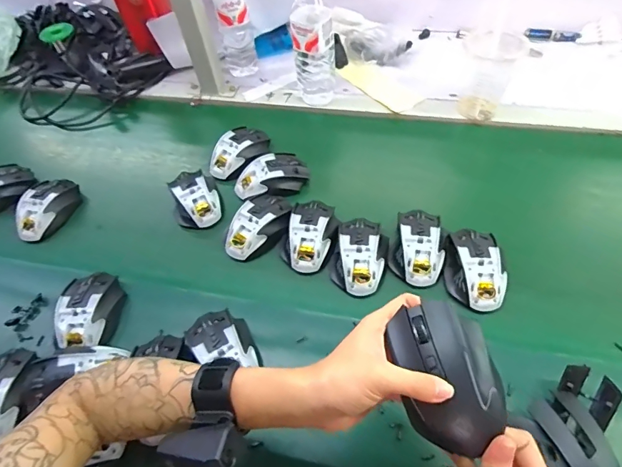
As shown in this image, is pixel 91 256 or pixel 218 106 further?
pixel 218 106

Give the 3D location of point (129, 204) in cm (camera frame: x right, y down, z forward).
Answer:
(-29.5, -4.7, 67.6)

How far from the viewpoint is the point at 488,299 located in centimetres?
51.2

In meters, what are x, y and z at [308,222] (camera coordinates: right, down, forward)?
(-0.003, -0.016, 0.579)

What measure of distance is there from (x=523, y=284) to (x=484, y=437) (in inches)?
11.84

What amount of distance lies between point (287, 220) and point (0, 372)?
1.272ft

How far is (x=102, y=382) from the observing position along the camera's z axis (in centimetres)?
36.8

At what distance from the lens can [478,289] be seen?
51.1 cm

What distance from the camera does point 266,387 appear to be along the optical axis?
0.324 m

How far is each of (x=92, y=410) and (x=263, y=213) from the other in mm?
321

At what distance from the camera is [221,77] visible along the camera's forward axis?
0.816 metres

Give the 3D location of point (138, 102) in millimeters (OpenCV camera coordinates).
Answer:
(-349, -264, 843)

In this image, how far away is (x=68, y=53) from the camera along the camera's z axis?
858 mm

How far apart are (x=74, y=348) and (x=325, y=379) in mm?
353

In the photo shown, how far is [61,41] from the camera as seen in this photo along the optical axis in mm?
918

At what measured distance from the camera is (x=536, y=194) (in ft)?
2.215

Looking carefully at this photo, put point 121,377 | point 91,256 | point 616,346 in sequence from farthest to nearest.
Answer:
1. point 91,256
2. point 616,346
3. point 121,377

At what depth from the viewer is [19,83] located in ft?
3.027

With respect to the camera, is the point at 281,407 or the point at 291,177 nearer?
the point at 281,407

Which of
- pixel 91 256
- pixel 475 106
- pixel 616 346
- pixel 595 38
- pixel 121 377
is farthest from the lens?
pixel 595 38

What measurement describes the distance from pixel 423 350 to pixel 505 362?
219 millimetres

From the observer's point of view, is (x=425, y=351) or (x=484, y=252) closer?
(x=425, y=351)

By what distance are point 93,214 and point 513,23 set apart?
0.886 meters
